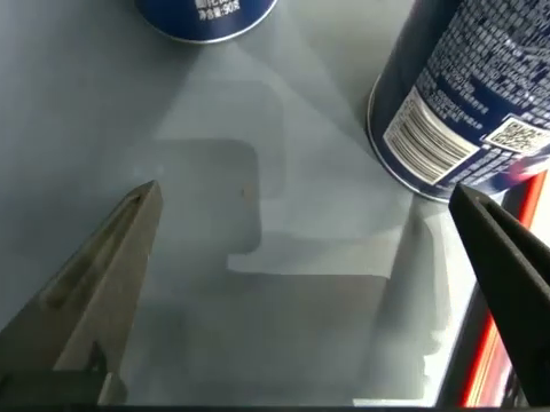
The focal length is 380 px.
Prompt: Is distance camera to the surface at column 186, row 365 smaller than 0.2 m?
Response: Yes.

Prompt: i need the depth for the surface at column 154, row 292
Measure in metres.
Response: Approximately 0.139 m.

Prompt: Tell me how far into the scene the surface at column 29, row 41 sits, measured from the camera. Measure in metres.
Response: Approximately 0.170 m.

